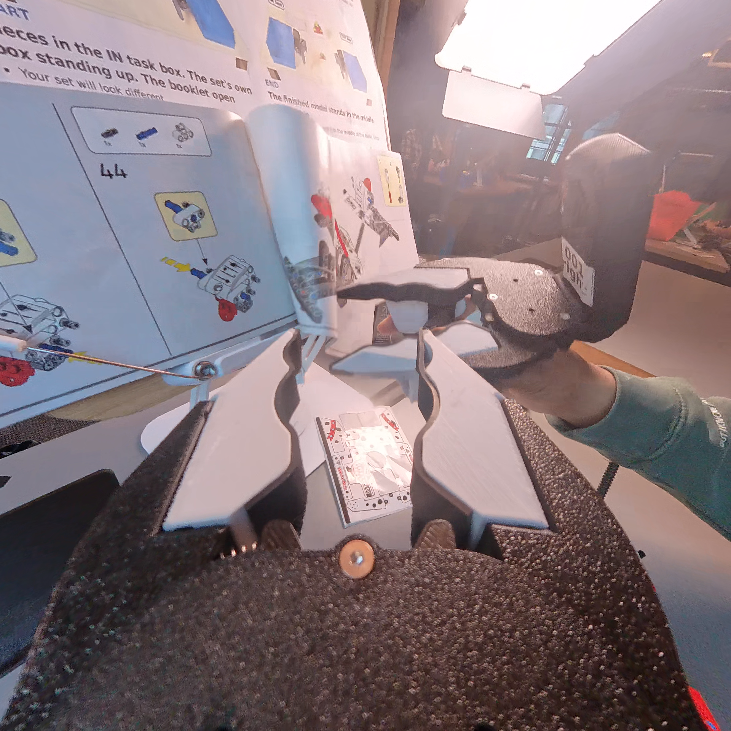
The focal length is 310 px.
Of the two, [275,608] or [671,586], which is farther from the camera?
[671,586]

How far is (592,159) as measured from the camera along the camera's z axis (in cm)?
13.8

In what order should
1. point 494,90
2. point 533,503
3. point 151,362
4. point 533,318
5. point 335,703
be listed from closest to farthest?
point 335,703 < point 533,503 < point 151,362 < point 533,318 < point 494,90

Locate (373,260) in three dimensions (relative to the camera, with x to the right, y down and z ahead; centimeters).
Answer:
(0.8, -10.2, 29.7)

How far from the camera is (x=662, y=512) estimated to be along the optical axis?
35.3 centimetres

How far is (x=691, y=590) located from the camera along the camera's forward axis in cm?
28.9

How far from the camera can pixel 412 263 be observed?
0.36 m

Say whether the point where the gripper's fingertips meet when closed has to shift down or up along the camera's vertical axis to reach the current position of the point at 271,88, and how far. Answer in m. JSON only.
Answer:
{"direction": "up", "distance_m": 0.173}

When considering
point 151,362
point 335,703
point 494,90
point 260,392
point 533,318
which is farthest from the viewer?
point 494,90

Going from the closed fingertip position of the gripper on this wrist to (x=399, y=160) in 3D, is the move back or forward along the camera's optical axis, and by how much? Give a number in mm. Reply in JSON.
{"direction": "forward", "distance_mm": 175}

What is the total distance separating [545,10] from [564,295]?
41.3 centimetres

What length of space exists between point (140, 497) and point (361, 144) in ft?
1.03

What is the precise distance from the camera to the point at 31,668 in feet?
0.14

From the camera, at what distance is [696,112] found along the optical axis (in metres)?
3.32

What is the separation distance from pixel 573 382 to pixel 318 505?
242 millimetres

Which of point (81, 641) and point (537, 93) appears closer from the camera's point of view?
point (81, 641)

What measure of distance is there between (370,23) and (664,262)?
4.04 meters

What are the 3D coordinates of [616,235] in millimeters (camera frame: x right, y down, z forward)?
(122, -63, 149)

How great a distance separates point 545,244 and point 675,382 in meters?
1.25

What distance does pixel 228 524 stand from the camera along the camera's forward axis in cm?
6.1

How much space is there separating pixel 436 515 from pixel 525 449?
28 mm

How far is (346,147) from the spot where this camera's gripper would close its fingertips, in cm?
20.1

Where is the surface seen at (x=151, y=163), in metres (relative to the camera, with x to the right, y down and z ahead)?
(-0.108, -0.102, 0.154)

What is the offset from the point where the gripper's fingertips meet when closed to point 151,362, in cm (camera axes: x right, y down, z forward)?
(-11.4, 1.3, 1.1)

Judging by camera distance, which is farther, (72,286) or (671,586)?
(671,586)

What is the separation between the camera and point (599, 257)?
0.519 ft

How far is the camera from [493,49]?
415 millimetres
